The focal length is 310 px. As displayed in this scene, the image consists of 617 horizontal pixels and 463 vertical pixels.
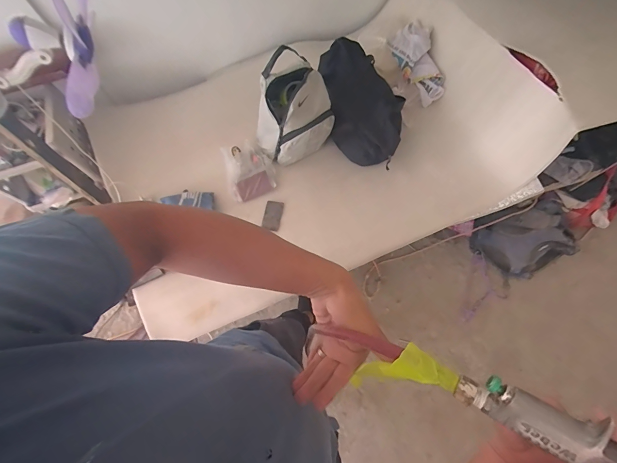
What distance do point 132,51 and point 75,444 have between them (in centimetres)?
122.6

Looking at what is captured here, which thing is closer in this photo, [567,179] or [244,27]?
[567,179]

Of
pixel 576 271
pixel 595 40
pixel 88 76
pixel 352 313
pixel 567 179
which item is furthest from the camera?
pixel 576 271

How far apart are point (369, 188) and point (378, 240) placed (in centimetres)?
19.4

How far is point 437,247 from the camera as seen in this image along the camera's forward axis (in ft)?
4.752

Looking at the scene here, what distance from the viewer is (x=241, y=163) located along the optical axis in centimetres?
109.9

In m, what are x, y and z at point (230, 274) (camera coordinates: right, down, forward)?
(-0.098, 0.054, 0.391)

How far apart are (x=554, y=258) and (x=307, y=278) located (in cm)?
141.5

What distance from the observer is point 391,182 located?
1.094 meters

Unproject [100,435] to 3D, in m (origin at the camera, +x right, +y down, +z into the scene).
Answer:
(-0.126, 0.123, 0.186)

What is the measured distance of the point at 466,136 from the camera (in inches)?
41.46

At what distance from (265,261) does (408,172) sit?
2.818ft

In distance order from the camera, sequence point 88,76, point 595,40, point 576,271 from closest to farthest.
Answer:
1. point 88,76
2. point 595,40
3. point 576,271

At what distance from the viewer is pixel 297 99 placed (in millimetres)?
860

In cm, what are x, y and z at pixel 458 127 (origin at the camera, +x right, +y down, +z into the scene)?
(52.1, -35.9, 107.1)

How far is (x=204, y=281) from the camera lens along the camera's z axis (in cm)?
97.3

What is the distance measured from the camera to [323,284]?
391mm

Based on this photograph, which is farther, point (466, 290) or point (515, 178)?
point (466, 290)

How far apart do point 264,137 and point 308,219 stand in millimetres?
324

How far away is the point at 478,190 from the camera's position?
3.315 ft

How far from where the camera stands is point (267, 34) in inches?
55.74

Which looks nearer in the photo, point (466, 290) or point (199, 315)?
point (199, 315)

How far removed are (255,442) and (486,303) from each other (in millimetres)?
1331
